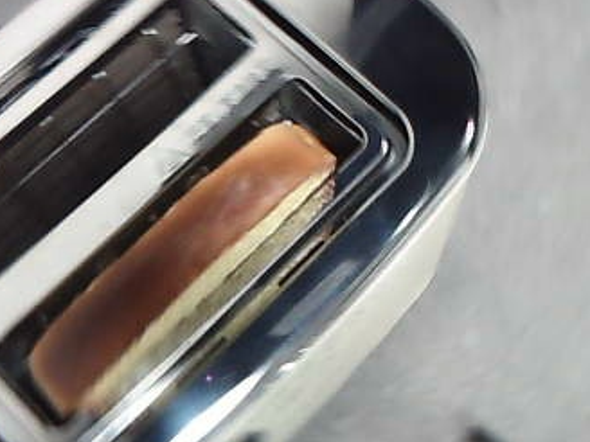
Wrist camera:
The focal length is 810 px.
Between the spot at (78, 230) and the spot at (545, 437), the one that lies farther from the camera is the spot at (545, 437).
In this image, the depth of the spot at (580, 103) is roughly 0.482 m.
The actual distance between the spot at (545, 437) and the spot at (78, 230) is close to 0.272 m.
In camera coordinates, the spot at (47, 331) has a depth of 0.269 m.
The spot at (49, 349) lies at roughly 0.265 m from the camera.
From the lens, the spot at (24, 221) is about 0.316 m away.
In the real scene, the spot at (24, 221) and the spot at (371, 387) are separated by 0.204 m, point to point.
